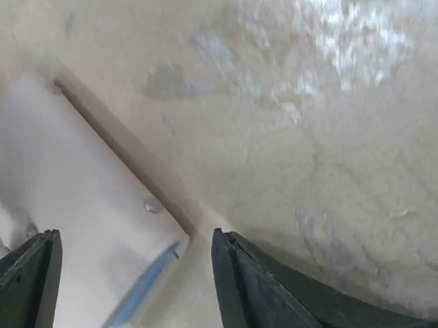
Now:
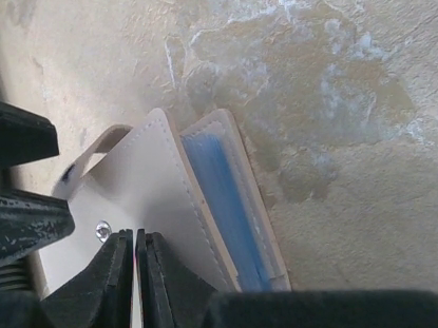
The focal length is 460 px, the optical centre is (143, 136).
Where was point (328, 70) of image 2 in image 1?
out of view
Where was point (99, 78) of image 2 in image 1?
out of view
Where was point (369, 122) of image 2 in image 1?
out of view
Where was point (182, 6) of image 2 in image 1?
out of view
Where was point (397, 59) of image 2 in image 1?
out of view
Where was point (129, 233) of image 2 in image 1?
moved
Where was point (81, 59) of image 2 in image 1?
out of view
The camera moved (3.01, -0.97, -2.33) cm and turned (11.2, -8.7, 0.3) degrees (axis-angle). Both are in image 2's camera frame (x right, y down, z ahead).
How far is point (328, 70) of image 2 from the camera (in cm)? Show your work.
In image 1: out of view, so can't triangulate
Depth: about 12.9 cm
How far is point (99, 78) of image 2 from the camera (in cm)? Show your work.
In image 1: out of view, so can't triangulate
Depth: about 22.5 cm
